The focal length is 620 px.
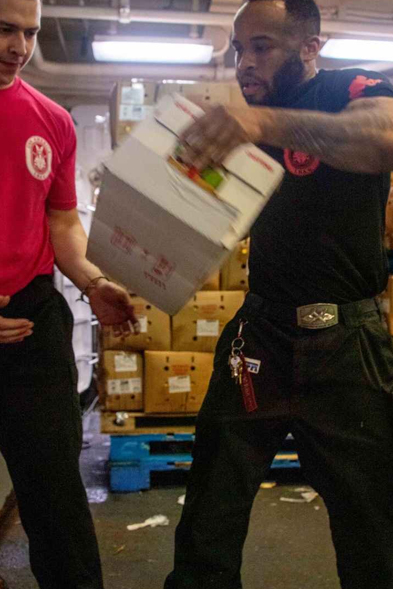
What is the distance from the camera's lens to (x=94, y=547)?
1723mm

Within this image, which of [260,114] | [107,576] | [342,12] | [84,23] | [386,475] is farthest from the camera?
[84,23]

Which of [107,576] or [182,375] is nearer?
[107,576]

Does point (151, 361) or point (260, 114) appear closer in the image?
point (260, 114)

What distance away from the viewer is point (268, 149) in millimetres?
1613

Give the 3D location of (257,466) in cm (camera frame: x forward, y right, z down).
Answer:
(156, 15, 43)

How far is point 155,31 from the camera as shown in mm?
6334

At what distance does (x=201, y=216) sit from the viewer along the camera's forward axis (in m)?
1.15

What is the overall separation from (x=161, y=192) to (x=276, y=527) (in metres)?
2.54

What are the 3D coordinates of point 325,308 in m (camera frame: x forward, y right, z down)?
(1.53, 0.32, 0.04)

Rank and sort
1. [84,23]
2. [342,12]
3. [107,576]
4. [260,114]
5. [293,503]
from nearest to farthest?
[260,114] → [107,576] → [293,503] → [342,12] → [84,23]

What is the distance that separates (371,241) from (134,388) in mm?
2563

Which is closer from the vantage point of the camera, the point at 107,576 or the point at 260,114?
the point at 260,114

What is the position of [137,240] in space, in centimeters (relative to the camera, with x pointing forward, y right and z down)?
(127, -12, -11)

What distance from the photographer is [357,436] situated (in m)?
1.49

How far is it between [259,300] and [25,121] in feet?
2.70

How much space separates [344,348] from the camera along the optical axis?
1.51 meters

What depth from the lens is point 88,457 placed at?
4.50 meters

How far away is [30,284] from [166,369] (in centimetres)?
212

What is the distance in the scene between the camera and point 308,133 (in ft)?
3.87

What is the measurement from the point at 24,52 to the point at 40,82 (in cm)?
512

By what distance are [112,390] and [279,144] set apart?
113 inches

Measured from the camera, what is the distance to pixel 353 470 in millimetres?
1486
